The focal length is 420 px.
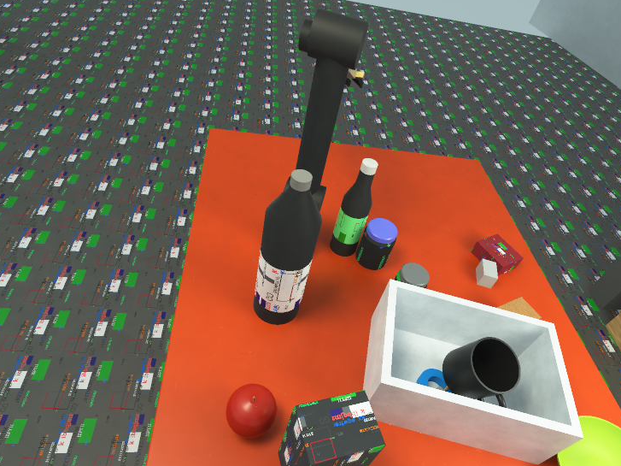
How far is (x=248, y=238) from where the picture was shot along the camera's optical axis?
0.92m

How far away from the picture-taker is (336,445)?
0.48 m

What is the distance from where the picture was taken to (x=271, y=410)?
0.61 m

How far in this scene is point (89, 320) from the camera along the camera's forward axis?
4.566 feet

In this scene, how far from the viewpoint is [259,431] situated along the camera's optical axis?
599 millimetres

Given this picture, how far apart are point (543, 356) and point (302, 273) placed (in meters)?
0.44

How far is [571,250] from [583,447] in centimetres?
164.7

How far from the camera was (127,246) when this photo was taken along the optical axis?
1.63m

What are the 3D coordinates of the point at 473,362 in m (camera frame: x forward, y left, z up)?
(0.731, -0.285, -0.227)

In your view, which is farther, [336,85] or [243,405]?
[336,85]

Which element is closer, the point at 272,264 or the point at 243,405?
the point at 243,405

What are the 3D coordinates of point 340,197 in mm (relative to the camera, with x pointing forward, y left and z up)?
(1078, -77, 91)

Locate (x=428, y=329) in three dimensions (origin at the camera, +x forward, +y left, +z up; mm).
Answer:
(798, -224, -183)

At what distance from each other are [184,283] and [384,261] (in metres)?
0.41

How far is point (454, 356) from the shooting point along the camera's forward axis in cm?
69.1

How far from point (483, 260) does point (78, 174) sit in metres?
1.70

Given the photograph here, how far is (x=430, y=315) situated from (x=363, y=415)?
30.8 cm

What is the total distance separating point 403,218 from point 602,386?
0.54 m

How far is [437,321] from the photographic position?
0.78 meters

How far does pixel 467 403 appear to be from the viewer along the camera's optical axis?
1.973ft
